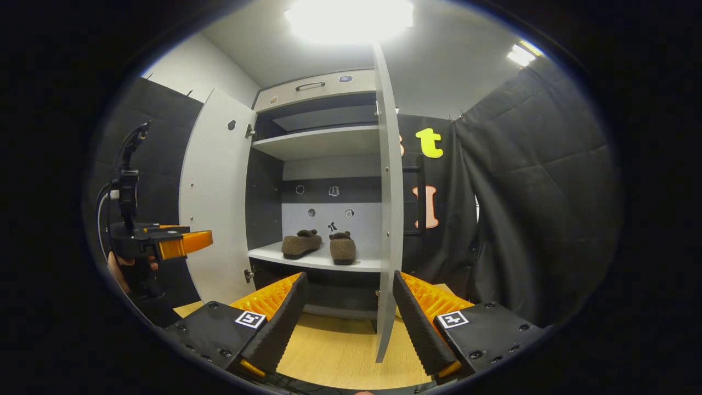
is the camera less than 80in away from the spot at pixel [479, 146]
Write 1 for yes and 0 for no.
1
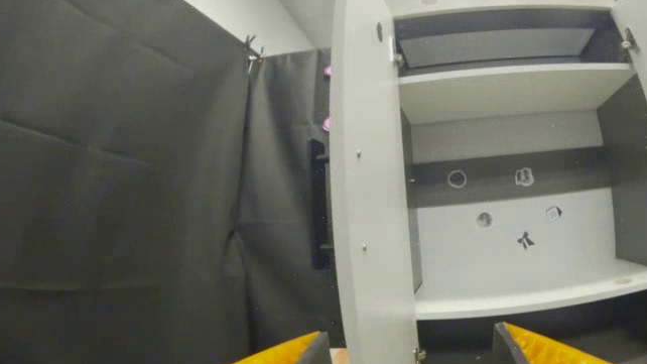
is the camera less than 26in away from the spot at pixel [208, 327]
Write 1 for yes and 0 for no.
0
